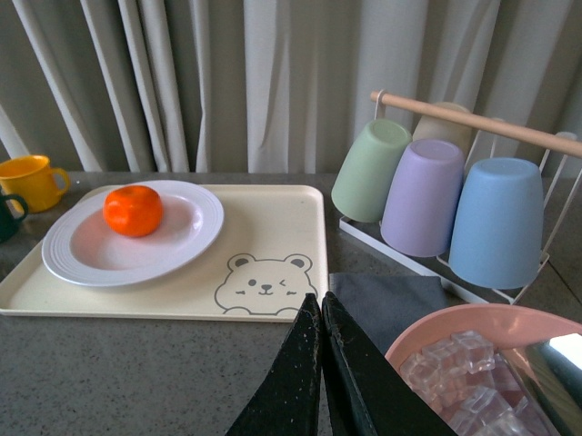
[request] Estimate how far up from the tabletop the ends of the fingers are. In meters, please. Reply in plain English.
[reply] The drop is 0.224 metres.
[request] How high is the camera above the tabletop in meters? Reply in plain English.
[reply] It's 0.300 metres up.
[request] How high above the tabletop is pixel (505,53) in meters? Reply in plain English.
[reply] It's 0.201 metres up.
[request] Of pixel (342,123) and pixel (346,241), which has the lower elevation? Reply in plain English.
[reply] It's pixel (346,241).
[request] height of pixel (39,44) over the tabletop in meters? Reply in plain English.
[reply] Its height is 0.220 metres.
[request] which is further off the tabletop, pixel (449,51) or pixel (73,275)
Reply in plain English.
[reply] Pixel (449,51) is higher.
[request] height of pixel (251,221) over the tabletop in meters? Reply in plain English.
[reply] It's 0.000 metres up.
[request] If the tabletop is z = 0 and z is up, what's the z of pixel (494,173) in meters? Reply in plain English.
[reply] Its height is 0.158 metres.
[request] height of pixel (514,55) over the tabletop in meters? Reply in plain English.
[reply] Its height is 0.198 metres.
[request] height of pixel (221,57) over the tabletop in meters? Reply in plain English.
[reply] Its height is 0.194 metres.
